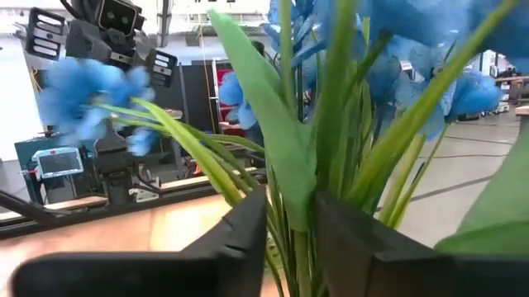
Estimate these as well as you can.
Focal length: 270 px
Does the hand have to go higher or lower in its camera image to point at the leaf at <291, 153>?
I'd say up.

